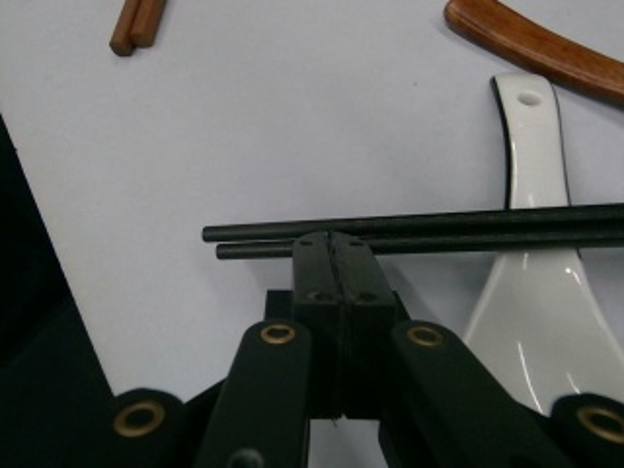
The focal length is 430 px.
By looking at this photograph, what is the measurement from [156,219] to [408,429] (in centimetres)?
10.1

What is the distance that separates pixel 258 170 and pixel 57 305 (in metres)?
0.179

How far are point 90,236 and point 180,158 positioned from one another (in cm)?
3.9

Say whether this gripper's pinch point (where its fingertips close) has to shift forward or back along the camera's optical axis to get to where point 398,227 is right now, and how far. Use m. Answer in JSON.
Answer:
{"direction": "back", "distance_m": 0.021}

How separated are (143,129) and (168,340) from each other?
0.079m

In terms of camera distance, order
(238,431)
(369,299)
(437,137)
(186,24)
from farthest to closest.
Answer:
1. (186,24)
2. (437,137)
3. (369,299)
4. (238,431)

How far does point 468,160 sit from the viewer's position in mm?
131

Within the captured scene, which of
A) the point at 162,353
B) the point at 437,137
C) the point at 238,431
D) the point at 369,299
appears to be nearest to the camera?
the point at 238,431

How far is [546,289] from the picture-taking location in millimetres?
104

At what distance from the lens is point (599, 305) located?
112 mm

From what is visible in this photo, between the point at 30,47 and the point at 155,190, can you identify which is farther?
the point at 30,47

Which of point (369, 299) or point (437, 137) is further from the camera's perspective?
point (437, 137)

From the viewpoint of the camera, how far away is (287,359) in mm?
61

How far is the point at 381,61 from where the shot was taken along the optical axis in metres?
0.151

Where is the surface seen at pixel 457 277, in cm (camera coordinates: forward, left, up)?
(11.5, -3.8, -1.2)

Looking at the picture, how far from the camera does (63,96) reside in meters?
0.162

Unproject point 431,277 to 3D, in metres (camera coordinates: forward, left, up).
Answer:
(0.116, -0.032, -0.012)

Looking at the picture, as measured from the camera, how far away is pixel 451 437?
0.161 feet

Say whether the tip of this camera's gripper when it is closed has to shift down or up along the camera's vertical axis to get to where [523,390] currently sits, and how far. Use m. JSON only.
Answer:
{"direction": "down", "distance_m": 0.024}

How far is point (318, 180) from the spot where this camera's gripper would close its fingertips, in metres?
0.031

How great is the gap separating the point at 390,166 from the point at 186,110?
7.7cm

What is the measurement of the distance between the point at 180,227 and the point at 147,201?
0.054 ft

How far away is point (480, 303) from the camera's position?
9.8 cm

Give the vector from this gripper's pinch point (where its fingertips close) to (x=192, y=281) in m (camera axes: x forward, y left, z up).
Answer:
(0.010, 0.037, -0.008)

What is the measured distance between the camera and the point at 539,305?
0.326 feet

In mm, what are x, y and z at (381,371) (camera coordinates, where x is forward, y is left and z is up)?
(71, -11, -23)
